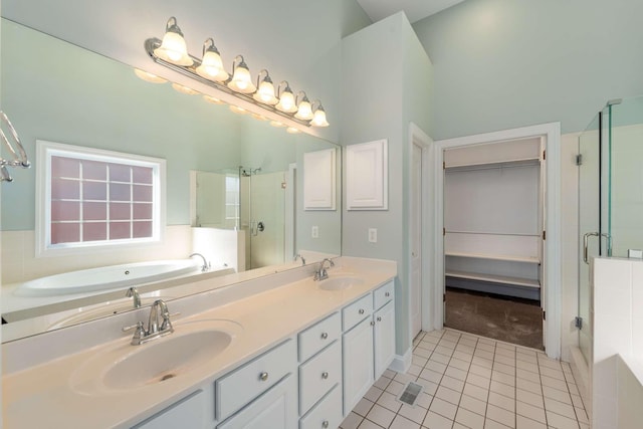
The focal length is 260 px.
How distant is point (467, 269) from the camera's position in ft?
13.8

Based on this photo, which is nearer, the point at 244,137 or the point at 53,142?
the point at 53,142

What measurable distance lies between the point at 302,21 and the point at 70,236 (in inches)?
81.4

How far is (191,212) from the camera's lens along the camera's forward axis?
139cm

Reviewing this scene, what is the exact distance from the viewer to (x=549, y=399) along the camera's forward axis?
1.86 m

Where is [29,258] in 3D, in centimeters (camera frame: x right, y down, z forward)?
(-104, 16, 93)

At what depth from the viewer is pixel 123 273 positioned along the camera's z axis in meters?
1.16

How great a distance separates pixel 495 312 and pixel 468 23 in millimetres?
3369

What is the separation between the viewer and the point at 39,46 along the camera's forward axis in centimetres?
96

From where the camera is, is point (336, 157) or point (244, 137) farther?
point (336, 157)

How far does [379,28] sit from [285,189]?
1634 millimetres

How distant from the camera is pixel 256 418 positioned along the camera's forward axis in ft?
3.29

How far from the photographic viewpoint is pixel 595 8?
2.21 meters

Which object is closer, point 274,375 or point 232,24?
point 274,375

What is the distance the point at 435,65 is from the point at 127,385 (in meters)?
3.59

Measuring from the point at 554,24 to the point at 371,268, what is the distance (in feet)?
8.98

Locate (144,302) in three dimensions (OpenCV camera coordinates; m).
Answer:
(-0.79, 0.39, 1.17)

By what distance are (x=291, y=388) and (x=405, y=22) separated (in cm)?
272

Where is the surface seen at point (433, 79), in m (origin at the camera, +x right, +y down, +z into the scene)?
(1.25, -1.50, 2.93)

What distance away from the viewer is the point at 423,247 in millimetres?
2859

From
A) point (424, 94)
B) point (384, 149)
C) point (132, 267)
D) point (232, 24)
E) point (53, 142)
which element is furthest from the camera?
point (424, 94)

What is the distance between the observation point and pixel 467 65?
2.75m

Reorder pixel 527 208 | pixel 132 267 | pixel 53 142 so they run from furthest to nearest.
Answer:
pixel 527 208, pixel 132 267, pixel 53 142
